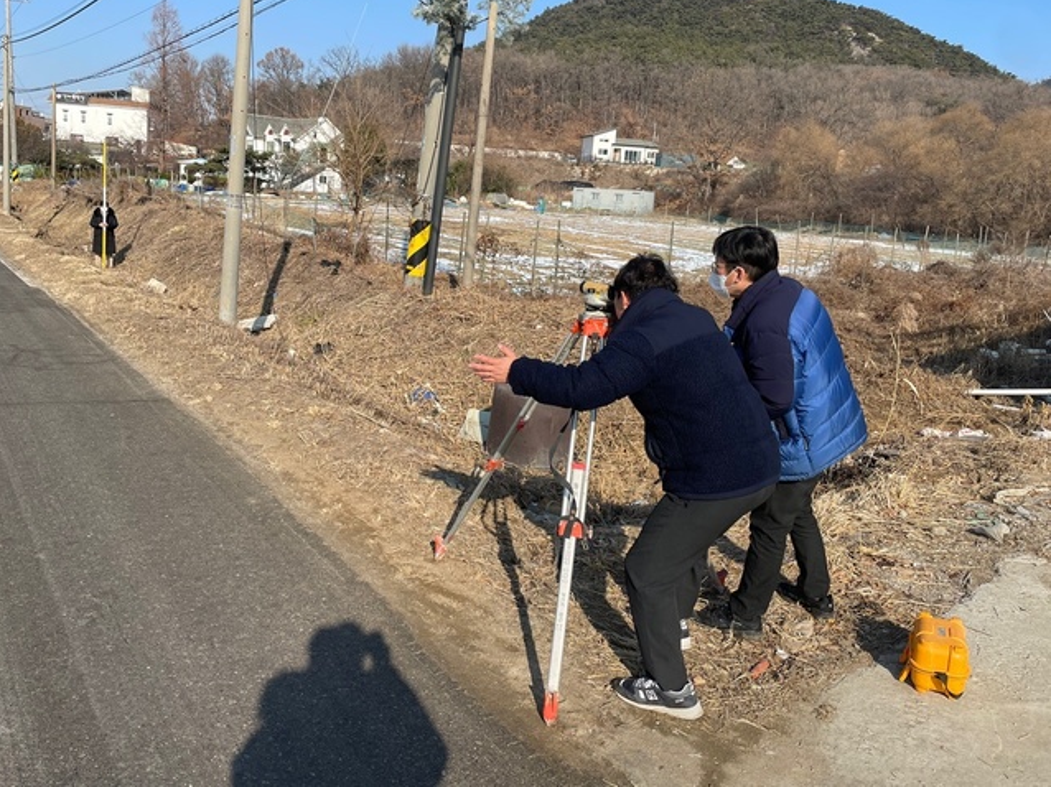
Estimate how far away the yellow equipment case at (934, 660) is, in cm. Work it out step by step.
Edge pixels: (946, 617), (931, 692)
Real size: about 31.0 cm
Size in pixels = sqrt((946 - 931)^2 + (692 - 617)^2) = 76 px
Focal length: about 870 px
Depth = focal length * real size / size in pixels = 870 * 31.0 / 76 = 354.9 cm
